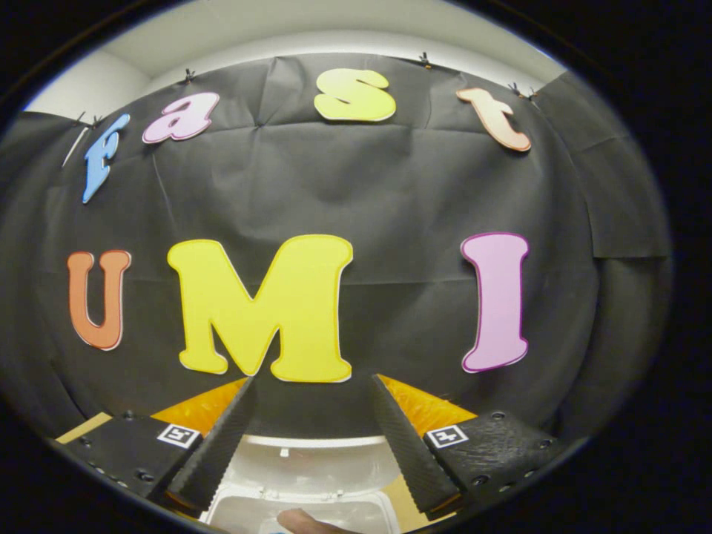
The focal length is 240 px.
In camera coordinates, the spot at pixel (428, 274) has a depth of 40.8cm.
The camera is separated from the spot at pixel (256, 99) by 40.5cm.
Between the spot at pixel (383, 101) and the spot at pixel (199, 350), the one more in the foreground is the spot at pixel (199, 350).
